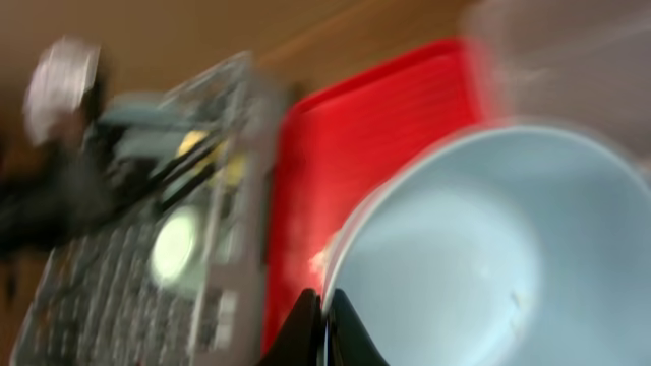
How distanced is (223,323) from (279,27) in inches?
19.98

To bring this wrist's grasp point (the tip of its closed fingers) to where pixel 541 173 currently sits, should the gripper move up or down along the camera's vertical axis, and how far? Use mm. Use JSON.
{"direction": "up", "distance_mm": 38}

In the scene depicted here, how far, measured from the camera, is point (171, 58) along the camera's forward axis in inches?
26.61

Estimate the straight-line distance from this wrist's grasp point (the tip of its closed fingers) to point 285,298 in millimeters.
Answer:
346

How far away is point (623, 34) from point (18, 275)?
3.530 feet

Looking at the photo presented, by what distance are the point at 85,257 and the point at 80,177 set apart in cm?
51.6

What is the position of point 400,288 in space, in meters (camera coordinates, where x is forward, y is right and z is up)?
(0.122, 0.029, -0.039)

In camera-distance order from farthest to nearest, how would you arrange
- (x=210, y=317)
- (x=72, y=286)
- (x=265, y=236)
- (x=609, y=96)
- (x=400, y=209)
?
1. (x=72, y=286)
2. (x=265, y=236)
3. (x=210, y=317)
4. (x=609, y=96)
5. (x=400, y=209)

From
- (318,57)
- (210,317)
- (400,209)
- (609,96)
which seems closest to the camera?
(400,209)

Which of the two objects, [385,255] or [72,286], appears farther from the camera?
[72,286]

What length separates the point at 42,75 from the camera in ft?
0.771

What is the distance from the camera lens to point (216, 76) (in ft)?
1.791

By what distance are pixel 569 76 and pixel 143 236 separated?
0.641m

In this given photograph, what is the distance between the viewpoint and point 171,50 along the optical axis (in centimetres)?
65.7

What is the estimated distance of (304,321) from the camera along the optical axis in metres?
0.071

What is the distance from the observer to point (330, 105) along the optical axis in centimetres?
50.4

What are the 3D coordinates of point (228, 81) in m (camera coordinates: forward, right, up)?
(0.533, -0.152, 0.162)

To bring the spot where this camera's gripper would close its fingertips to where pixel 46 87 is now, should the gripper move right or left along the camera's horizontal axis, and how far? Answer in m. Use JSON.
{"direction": "left", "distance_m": 0.197}

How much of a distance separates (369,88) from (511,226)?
376 millimetres

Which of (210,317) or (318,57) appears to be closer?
(210,317)

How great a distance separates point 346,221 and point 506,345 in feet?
0.944

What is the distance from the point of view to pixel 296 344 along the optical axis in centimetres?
6.2

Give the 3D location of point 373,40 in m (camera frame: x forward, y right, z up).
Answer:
(0.506, 0.079, 0.219)

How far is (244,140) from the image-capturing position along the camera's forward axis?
1.541ft

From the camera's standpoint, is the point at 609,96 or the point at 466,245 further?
the point at 609,96

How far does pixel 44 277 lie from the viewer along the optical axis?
0.621 metres

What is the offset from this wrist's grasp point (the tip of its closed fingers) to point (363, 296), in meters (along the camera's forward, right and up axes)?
(0.023, 0.015, -0.006)
